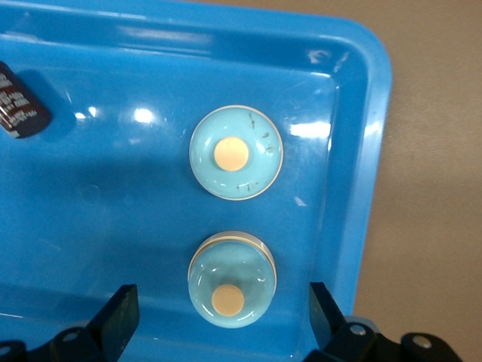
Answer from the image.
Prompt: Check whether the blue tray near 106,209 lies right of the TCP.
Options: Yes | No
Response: No

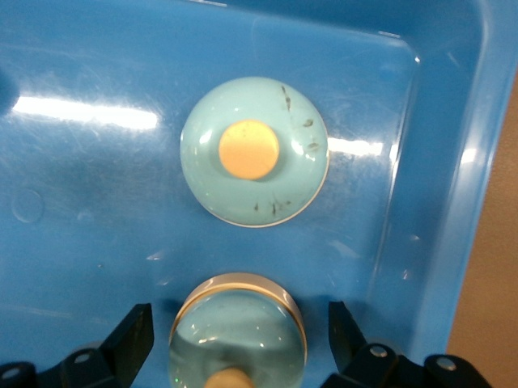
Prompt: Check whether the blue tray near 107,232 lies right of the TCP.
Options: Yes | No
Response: No

